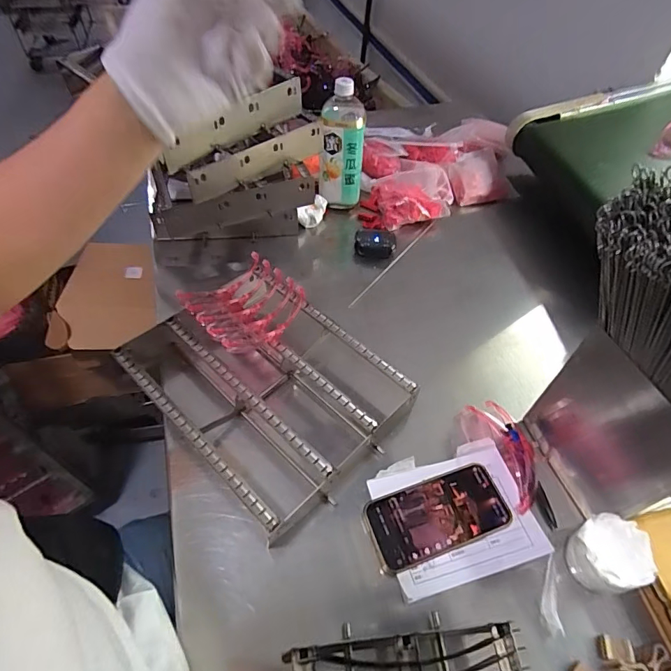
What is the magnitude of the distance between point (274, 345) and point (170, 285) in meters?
0.40

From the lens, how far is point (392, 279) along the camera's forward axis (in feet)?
2.43

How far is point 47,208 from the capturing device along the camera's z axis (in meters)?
0.34

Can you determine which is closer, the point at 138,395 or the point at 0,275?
the point at 0,275

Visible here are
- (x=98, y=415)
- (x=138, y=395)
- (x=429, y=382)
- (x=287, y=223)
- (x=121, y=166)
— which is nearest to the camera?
(x=121, y=166)

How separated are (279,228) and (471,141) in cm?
51.8

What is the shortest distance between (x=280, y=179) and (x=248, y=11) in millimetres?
392

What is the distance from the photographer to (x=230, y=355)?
2.178ft

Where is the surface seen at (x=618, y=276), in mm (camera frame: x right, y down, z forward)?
(248, -51, 375)

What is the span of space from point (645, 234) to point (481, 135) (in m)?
0.75

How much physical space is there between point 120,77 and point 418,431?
0.59 meters

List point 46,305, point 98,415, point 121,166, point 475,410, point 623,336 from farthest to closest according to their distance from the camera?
1. point 98,415
2. point 46,305
3. point 475,410
4. point 623,336
5. point 121,166

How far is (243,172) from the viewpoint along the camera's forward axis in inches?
26.24

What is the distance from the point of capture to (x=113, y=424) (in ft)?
4.15

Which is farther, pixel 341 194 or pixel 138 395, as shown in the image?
pixel 138 395

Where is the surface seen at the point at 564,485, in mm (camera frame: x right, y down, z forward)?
(280, 183, 529)

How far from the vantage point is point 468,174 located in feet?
2.89

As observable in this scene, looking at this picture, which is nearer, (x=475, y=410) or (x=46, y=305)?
(x=475, y=410)

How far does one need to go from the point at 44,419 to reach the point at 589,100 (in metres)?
1.50

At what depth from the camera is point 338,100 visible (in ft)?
2.43

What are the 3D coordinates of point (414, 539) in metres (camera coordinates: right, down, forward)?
(0.085, 0.219, 0.469)

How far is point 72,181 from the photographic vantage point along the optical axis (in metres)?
0.34

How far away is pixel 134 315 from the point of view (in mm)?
852
